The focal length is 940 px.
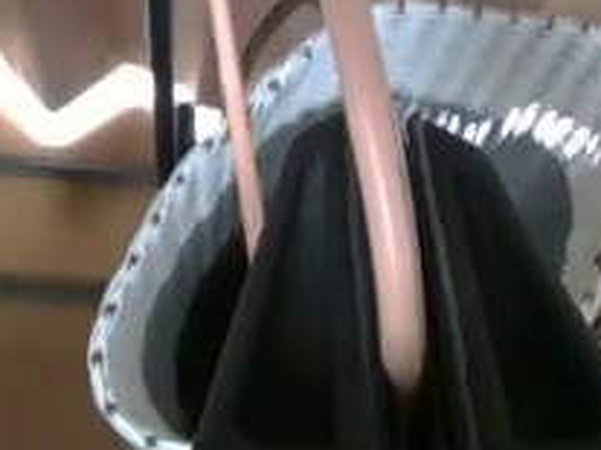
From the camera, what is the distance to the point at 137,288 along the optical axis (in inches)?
27.86

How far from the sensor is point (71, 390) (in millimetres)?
1098

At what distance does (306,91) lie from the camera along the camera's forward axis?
0.830m

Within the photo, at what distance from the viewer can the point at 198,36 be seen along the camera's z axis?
109.3 cm

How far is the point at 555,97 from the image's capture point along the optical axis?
905 millimetres

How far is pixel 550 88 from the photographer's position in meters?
0.902

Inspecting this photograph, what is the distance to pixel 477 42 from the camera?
2.800 feet

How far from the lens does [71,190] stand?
116.8 cm

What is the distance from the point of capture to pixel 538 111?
928 mm
